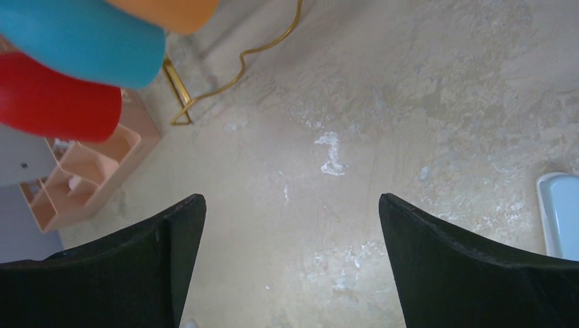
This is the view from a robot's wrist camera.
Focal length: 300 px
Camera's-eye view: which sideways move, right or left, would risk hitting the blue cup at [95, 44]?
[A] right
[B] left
B
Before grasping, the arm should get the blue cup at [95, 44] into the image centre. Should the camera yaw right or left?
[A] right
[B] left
B
